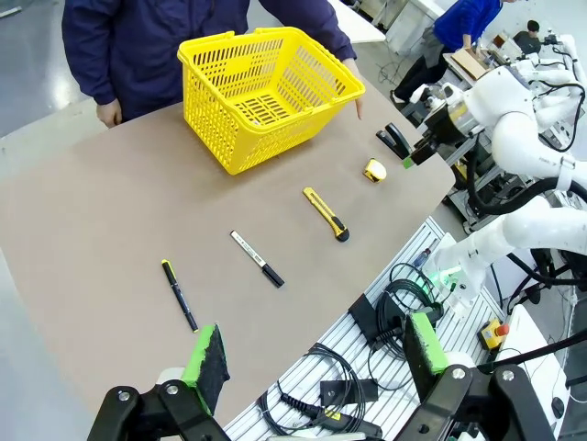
Seen from the camera, which is farther off, the rail at 362,368 or the black stapler at 394,141? Answer in a sentence.
=> Checking the rail at 362,368 against the black stapler at 394,141, the farther from the camera turns out to be the black stapler.
Looking at this photo, what's the depth of pixel 293,412? Answer in a sentence.
=> In this image, the depth of pixel 293,412 is roughly 0.628 metres.
Out of pixel 193,177 and pixel 43,150, which is closer in? Answer in a sentence.
=> In this photo, of pixel 193,177 and pixel 43,150, the one closer to the camera is pixel 193,177.
does the camera sit more than 0.3 metres from pixel 253,424
Answer yes or no.
=> Yes
what depth is pixel 372,423 at
Answer in a sentence.
=> The scene depth at pixel 372,423 is 0.686 metres.
